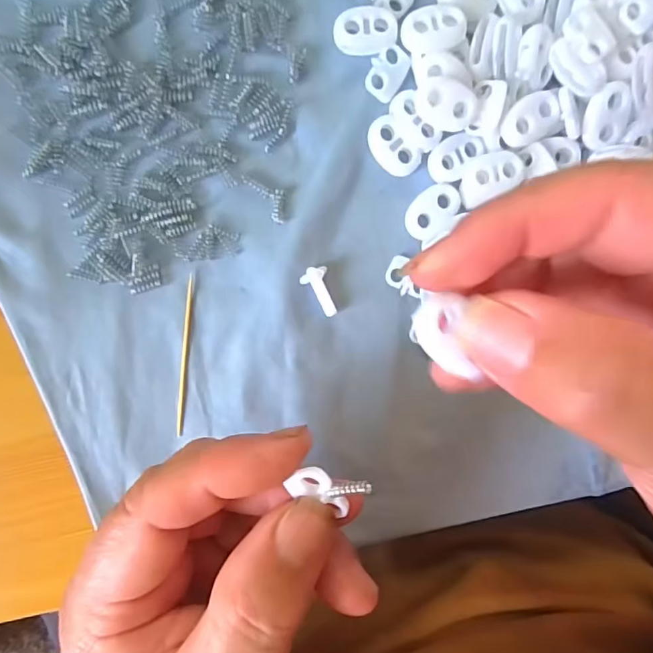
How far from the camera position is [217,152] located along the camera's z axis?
0.611ft

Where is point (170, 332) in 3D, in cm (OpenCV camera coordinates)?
(-5.9, 0.3, 18.7)

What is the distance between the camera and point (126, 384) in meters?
0.186

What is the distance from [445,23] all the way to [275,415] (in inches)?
5.96

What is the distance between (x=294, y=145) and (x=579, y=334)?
13.1 cm

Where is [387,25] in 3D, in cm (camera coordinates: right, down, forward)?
(2.1, -10.5, 18.8)

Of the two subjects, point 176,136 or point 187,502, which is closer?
point 187,502

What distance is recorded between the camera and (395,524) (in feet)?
0.664

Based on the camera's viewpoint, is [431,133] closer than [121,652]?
No

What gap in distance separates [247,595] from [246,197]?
134 mm

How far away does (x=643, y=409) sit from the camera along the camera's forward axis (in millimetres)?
91

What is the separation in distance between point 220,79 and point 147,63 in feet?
0.082

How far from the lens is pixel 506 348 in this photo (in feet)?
0.341

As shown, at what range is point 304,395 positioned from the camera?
0.636 ft

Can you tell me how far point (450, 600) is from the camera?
0.213 metres

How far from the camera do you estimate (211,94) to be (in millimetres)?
185

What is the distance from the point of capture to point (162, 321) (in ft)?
0.613

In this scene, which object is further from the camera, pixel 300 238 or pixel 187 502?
pixel 300 238

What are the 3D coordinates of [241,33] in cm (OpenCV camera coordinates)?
(-3.0, -10.1, 18.4)

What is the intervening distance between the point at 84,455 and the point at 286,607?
0.108m

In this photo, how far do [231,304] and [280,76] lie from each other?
0.083 metres
